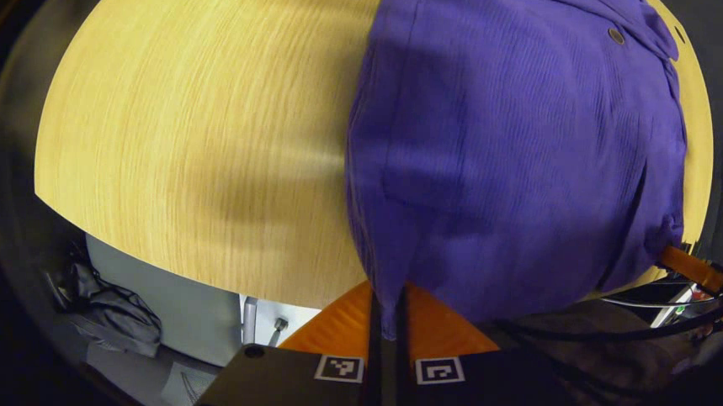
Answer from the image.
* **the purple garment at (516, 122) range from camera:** 13.1 cm
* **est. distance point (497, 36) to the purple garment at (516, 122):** 6.5 cm
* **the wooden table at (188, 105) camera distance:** 14.0 cm
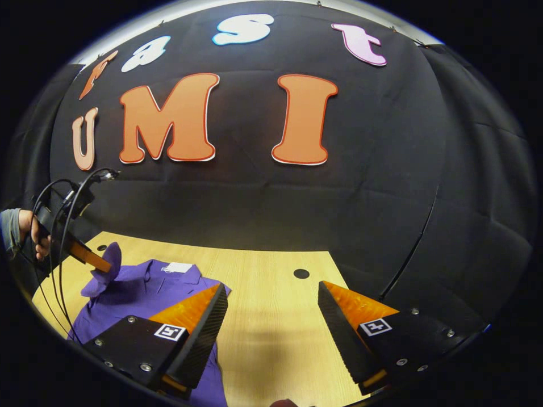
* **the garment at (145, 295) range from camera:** 34.7 cm
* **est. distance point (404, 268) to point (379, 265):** 14.4 cm
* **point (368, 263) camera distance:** 66.8 cm
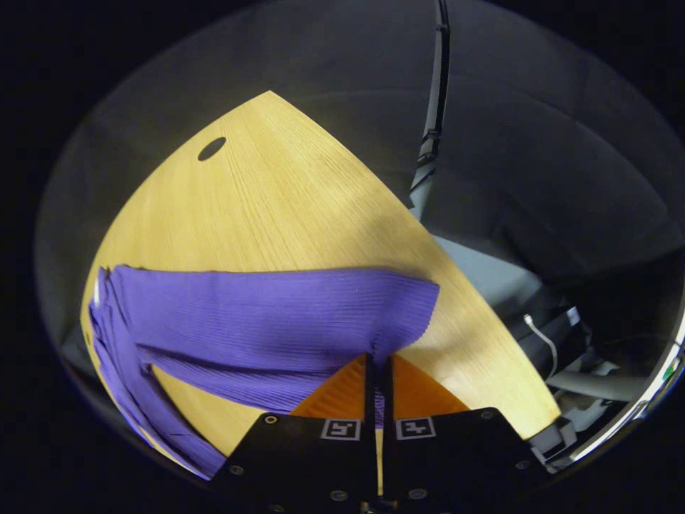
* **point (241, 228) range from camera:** 19.4 cm
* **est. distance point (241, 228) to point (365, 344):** 15.3 cm
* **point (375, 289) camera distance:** 14.6 cm
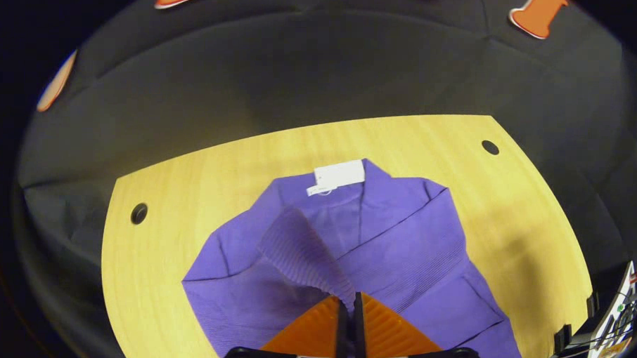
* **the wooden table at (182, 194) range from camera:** 44.3 cm
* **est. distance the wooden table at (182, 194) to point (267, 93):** 30.5 cm
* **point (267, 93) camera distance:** 37.6 cm
